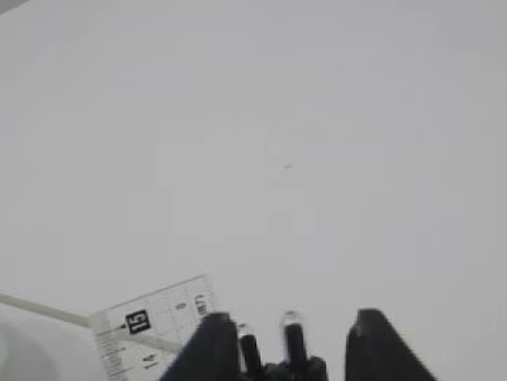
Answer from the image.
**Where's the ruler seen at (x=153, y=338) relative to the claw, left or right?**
Going by the photo, left.

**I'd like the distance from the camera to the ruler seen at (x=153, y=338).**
Approximately 17.2 cm.

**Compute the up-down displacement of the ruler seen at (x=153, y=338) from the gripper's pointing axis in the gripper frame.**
Target offset 3.2 cm down.

